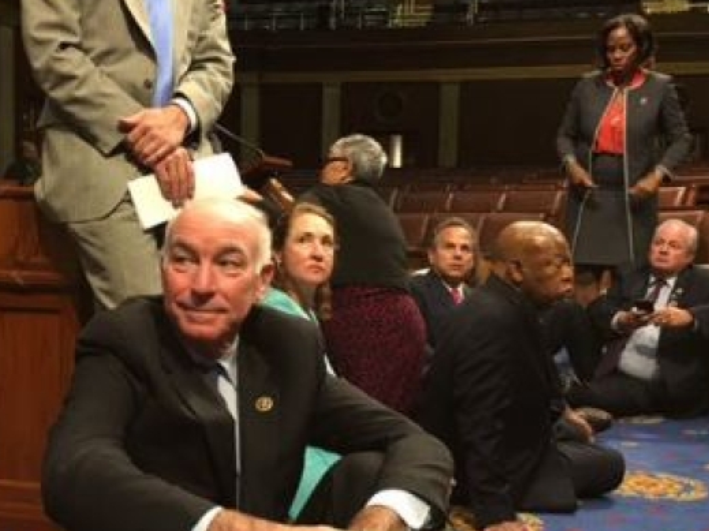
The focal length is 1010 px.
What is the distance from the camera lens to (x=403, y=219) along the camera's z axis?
5.75m

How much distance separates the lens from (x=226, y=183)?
1744 mm

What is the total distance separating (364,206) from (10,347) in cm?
105

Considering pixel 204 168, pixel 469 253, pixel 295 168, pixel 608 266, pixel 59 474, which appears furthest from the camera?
pixel 295 168

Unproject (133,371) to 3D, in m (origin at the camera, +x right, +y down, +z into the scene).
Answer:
(-0.29, 0.14, 1.32)

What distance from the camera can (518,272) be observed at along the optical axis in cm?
242

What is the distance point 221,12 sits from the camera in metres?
1.97

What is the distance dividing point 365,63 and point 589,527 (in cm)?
980

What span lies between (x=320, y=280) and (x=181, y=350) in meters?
1.09

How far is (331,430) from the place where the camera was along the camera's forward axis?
4.80 feet

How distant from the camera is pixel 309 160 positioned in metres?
12.3

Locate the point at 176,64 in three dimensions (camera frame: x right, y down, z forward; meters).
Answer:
(-0.32, -0.36, 1.81)

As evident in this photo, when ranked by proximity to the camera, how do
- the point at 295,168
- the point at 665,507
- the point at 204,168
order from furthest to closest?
the point at 295,168 → the point at 665,507 → the point at 204,168

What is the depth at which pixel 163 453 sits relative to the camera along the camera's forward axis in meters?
1.33

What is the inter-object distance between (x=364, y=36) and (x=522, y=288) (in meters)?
9.62

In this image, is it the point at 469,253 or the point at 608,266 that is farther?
the point at 608,266

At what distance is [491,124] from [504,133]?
0.60 feet

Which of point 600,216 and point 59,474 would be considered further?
point 600,216

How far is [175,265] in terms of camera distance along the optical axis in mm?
1358

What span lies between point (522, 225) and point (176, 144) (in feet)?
3.20

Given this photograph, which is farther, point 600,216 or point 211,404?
point 600,216

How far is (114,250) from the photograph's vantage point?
5.71ft

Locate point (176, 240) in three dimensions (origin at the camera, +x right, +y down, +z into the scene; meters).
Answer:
(-0.24, -0.03, 1.37)
